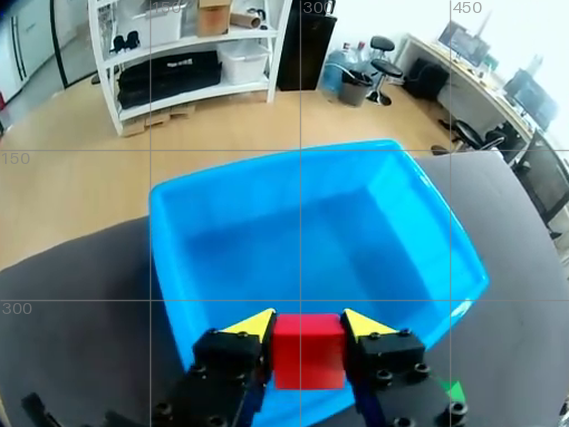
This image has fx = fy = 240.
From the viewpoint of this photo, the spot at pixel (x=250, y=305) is 17.7 cm away.
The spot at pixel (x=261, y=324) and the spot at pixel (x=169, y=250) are 7.1 cm apart.
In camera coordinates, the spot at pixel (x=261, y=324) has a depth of 9.3 cm.
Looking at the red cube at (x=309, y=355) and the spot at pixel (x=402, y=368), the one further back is the red cube at (x=309, y=355).
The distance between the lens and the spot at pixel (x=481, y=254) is 23.8 cm.
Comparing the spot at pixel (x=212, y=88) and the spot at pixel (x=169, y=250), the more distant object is the spot at pixel (x=212, y=88).
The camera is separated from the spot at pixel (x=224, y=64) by 130.6 cm.
